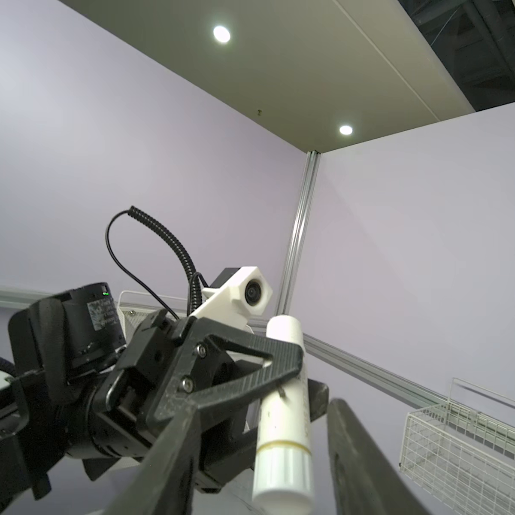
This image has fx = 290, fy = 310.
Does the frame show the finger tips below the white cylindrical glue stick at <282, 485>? No.
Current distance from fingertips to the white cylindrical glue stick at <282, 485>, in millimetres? Estimated at 35 millimetres.
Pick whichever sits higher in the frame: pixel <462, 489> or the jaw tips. The jaw tips are higher in the frame.
